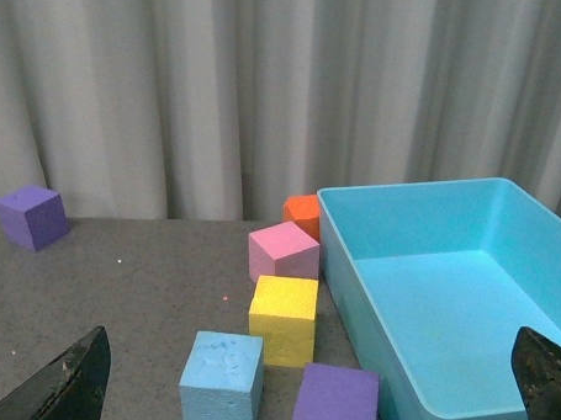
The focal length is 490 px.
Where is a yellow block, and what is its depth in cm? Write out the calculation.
Pixel: (286, 301)
Edge pixels: (279, 364), (285, 277)
Apparent size = sqrt((285 - 279)^2 + (364 - 277)^2) = 87 px
Actual size ≈ 8.2 cm
Distance = focal length * actual size / apparent size = 490 * 8.2 / 87 = 46.2 cm
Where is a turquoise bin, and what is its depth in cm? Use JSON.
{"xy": [439, 267], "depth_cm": 60.9}
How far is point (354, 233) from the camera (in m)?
0.61
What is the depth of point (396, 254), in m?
0.63
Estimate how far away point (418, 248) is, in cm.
63.1
